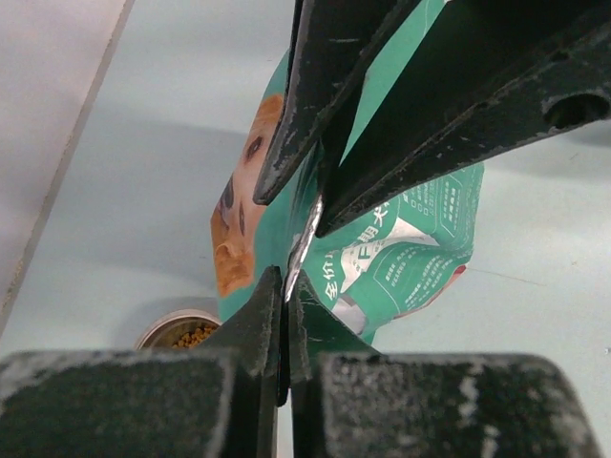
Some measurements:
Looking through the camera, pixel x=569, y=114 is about 6.9 centimetres away.
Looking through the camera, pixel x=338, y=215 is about 11.2 centimetres away.
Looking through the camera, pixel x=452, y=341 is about 42.0 centimetres away.
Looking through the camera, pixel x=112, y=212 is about 53.1 centimetres away.
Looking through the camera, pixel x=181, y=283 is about 48.6 centimetres away.
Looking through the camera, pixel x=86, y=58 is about 59.2 centimetres away.
